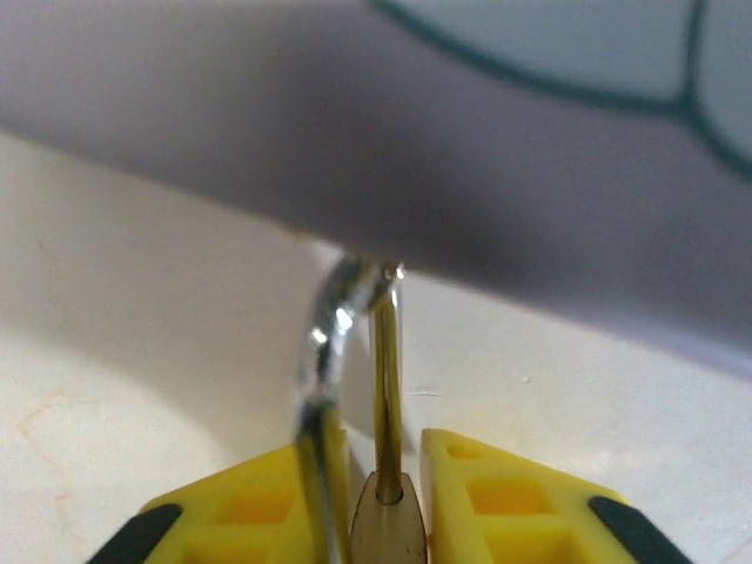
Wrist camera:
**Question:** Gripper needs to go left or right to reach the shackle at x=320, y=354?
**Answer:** Left

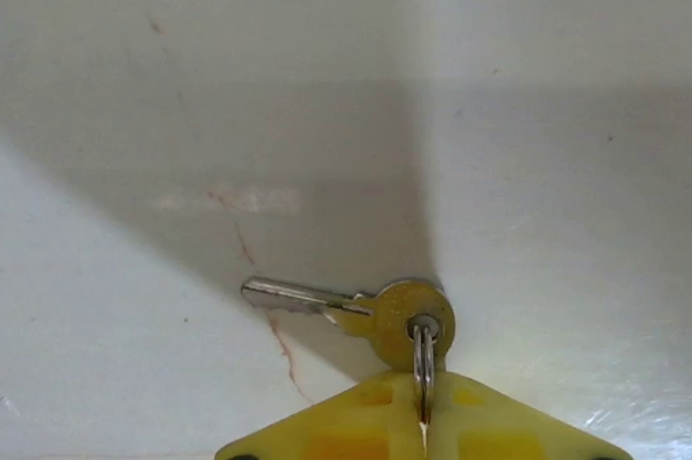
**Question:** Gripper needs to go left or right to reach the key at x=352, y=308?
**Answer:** Left

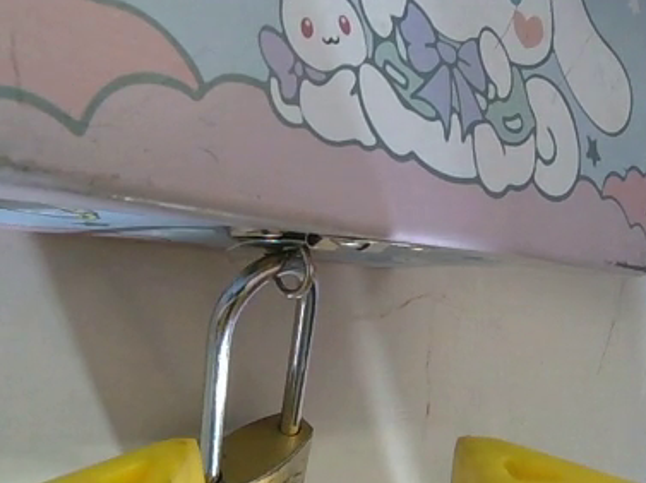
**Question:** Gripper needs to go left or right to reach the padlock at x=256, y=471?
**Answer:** Left

